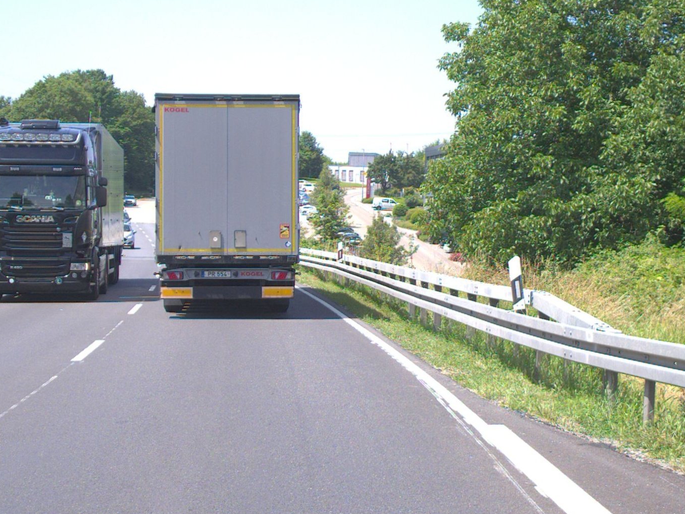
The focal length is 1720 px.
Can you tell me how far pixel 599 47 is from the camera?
45.4 meters

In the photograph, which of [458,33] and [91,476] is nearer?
[91,476]

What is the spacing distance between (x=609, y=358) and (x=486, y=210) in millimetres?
35483

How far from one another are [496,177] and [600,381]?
3309 cm

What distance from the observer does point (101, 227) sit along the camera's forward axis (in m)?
38.6

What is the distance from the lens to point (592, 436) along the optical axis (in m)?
13.6

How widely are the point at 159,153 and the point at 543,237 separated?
18.8 m

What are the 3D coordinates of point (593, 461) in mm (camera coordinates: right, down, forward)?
(1762, 1427, 12147)

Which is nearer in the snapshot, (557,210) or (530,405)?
(530,405)

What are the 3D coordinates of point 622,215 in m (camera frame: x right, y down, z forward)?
(7.16, -1.06, 44.23)

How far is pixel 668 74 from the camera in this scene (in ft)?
141

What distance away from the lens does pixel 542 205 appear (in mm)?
47351

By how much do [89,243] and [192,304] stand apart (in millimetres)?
6929

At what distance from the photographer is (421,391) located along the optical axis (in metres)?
17.1

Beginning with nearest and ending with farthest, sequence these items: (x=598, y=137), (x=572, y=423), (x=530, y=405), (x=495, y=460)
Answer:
(x=495, y=460)
(x=572, y=423)
(x=530, y=405)
(x=598, y=137)

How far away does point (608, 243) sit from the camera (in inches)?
1887

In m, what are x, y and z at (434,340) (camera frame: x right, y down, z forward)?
(1.36, 1.22, 25.55)

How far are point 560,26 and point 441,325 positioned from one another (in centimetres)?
1938

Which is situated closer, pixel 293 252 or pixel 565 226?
pixel 293 252

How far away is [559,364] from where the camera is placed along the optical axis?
1781 cm

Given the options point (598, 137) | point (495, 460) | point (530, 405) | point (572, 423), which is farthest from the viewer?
point (598, 137)

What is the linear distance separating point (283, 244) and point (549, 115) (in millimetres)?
16596

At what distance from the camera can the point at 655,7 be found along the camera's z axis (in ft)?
153
